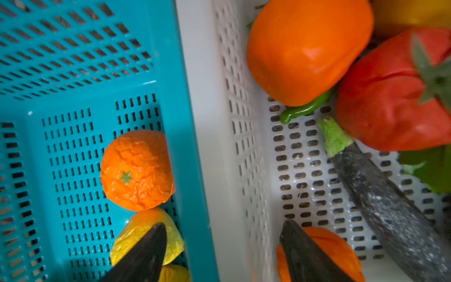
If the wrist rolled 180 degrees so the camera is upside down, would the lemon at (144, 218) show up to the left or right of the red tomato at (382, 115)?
right
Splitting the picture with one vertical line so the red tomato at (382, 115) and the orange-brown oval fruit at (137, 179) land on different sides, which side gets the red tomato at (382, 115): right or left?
right
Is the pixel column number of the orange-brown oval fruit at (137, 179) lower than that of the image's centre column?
yes
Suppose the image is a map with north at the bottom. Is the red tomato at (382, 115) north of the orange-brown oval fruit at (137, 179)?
no
